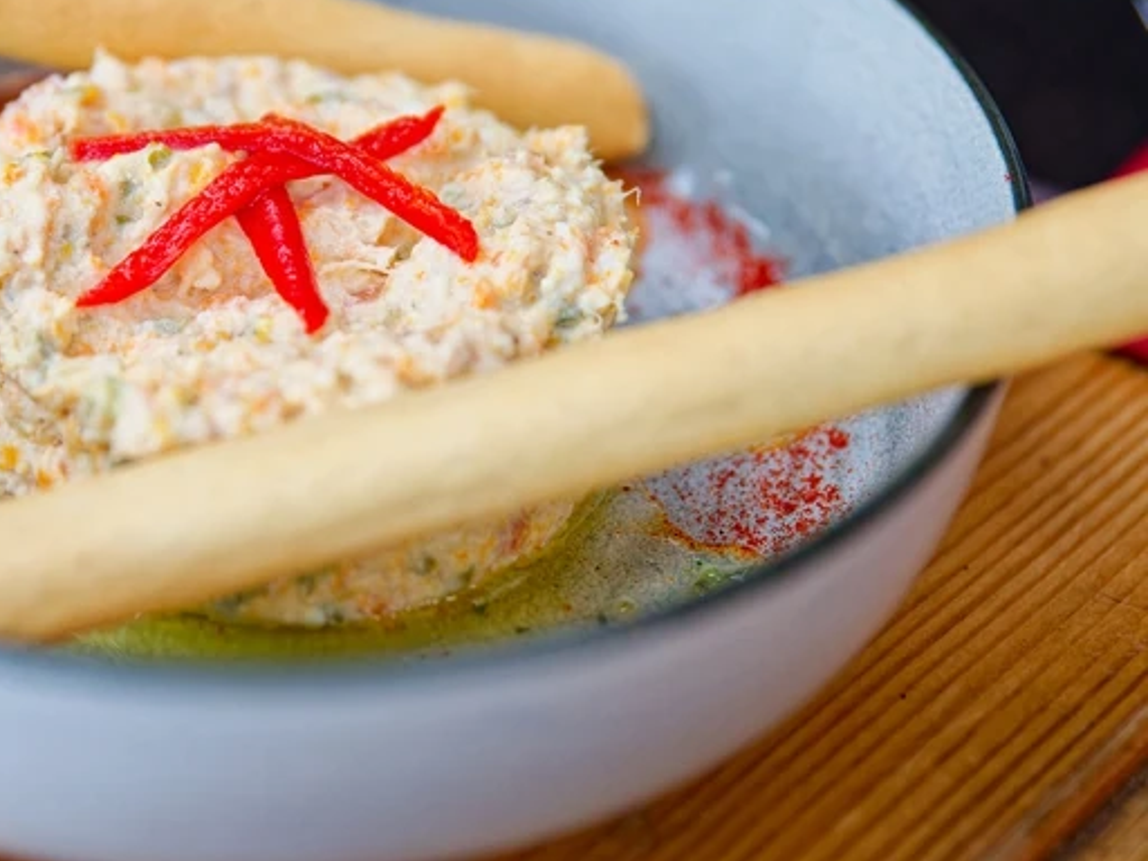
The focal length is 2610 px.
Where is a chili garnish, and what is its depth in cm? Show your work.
Location: (272, 200)
Opposite edges: (79, 299), (465, 218)
Span in pixels = √((465 - 79)² + (299 - 218)²) = 394 px
Real span ≈ 5.3 cm
Distance from the camera = focal length · real span / span in pixels = 2610 · 5.3 / 394 = 35.1 cm
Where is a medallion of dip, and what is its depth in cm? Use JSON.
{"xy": [232, 303], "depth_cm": 34.3}
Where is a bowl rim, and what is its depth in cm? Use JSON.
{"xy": [218, 671], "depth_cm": 26.7}
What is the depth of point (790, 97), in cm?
40.8
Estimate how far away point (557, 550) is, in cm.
34.7
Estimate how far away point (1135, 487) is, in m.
0.359
